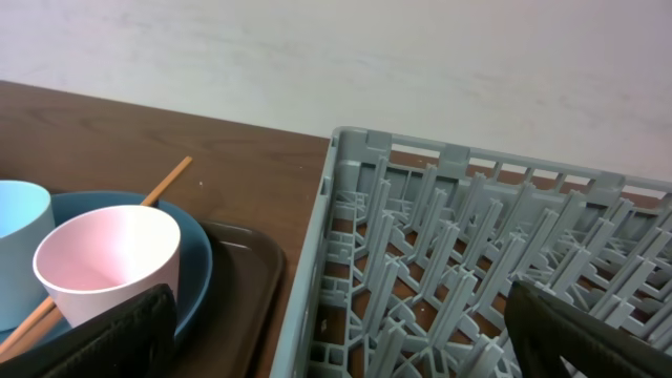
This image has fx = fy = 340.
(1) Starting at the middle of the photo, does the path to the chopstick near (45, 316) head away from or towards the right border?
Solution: away from
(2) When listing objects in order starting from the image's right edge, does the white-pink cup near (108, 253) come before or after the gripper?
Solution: after
